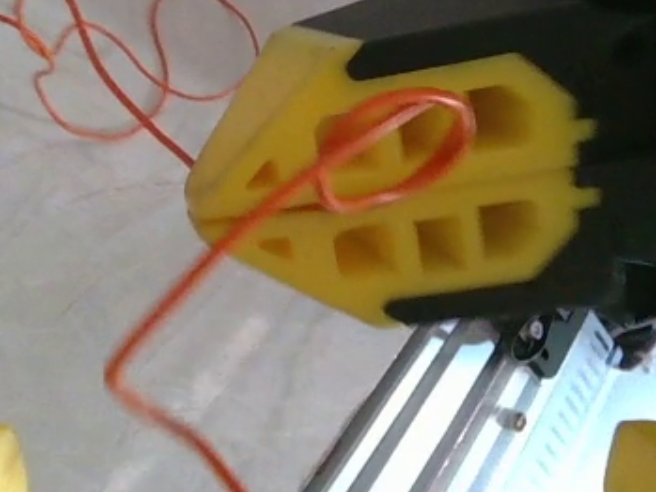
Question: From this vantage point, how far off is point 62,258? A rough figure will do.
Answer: 11 in

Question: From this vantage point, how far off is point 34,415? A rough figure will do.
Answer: 11 in

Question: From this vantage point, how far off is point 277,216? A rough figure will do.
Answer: 5 in

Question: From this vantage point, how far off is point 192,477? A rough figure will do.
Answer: 12 in

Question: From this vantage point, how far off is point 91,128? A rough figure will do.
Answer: 12 in

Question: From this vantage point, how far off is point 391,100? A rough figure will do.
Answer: 4 in

